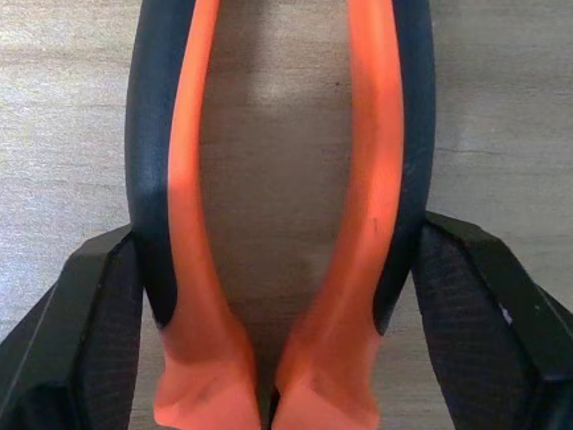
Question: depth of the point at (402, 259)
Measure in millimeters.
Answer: 90 millimeters.

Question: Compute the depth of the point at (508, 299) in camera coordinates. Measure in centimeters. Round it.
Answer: 7 centimeters.

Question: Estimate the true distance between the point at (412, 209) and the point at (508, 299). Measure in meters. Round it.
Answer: 0.02 meters.

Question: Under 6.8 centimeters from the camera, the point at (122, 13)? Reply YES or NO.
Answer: NO.

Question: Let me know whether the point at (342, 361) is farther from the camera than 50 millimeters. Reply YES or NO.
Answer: YES.

